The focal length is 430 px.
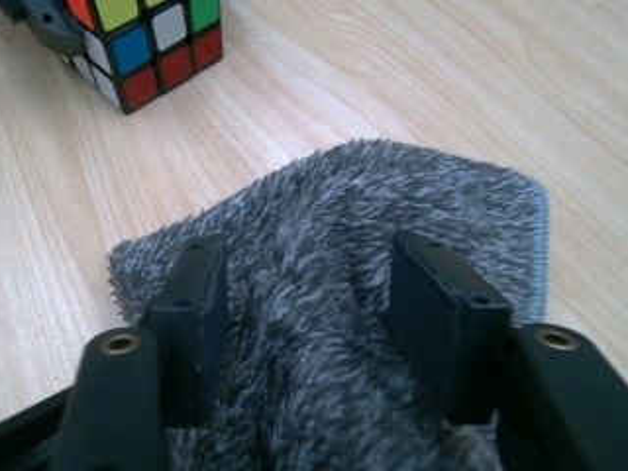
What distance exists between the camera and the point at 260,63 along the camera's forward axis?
199 mm

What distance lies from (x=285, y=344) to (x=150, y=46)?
13.1 cm

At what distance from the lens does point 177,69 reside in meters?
0.179

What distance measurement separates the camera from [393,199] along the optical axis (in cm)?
12.5

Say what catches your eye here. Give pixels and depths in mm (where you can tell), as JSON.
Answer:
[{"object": "grey fluffy cloth", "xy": [330, 256]}, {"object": "cube", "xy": [150, 40], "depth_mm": 159}]

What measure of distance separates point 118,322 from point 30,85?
0.395 feet

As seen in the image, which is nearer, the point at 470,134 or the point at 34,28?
the point at 34,28

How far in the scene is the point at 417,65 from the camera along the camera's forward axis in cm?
21.1

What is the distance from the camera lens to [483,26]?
9.17 inches

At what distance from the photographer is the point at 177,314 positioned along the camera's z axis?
2.65 inches

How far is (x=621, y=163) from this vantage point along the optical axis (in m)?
0.196

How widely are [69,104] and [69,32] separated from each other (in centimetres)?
3.4

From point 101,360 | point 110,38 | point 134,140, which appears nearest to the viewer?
point 101,360

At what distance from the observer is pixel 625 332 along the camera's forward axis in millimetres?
156

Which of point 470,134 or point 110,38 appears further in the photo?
point 470,134

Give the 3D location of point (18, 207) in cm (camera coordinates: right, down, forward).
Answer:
(-10.9, -1.1, 14.7)

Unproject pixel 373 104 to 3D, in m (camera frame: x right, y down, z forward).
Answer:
(0.026, -0.059, 0.195)

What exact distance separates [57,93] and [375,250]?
154 mm
